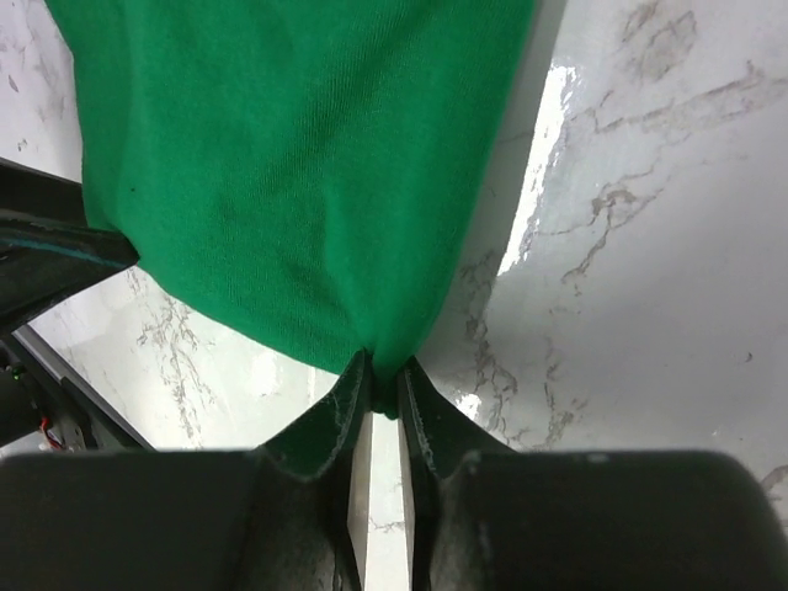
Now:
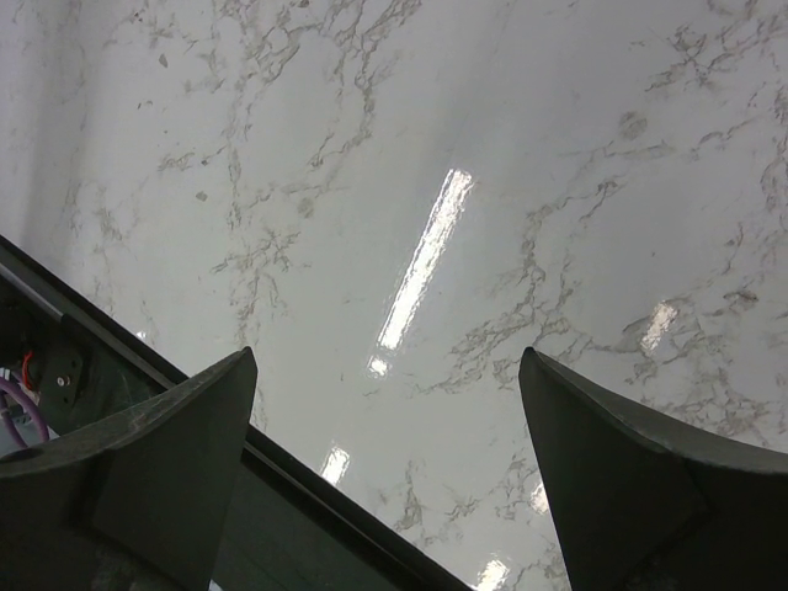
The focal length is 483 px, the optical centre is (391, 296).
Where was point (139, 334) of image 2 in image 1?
[116, 407]
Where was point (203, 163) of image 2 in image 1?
hidden
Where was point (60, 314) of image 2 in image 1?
[60, 377]
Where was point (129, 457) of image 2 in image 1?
on the gripper
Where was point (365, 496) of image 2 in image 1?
out of view
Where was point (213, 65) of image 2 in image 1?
[50, 81]
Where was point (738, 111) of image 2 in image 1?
out of view
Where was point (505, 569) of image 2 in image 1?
out of view
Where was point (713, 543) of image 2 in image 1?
on the gripper
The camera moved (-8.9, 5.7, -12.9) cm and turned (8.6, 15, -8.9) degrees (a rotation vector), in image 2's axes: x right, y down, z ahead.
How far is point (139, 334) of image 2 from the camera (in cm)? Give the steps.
Same point in image 1: (116, 407)
Lens distortion: small
With the camera's turn undone = (116, 407) rotated by (-8.6, -15, 8.9) degrees = (-133, 454)
Shift in x = -133 - 139 = -272 px
Pixels from centre = -133 - 391 = -524 px
Depth = (focal length * move right - pixels from centre * move ahead) / shift = (483 * (-8.9) - (-524) * (-12.9)) / (-272) = (-4298.7 - 6759.6) / (-272) = -11058.3 / (-272) = 40.7 cm
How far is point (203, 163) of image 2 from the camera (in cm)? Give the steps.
Same point in image 1: hidden, so can't triangulate
Estimated depth ~ 34.9 cm
